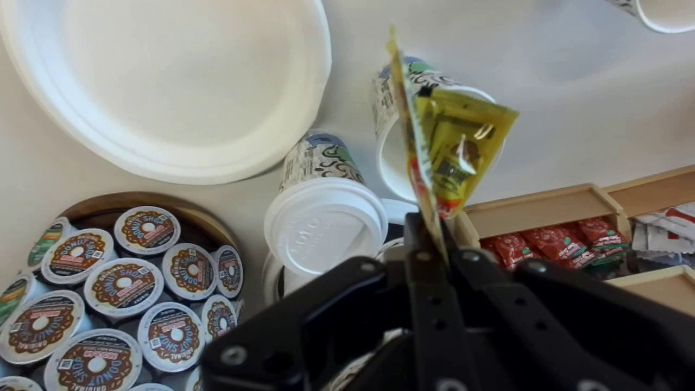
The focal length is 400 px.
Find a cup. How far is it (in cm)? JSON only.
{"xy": [324, 224], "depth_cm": 27.5}
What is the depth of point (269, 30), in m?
0.309
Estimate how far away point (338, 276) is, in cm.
11.5
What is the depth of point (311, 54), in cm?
31.5
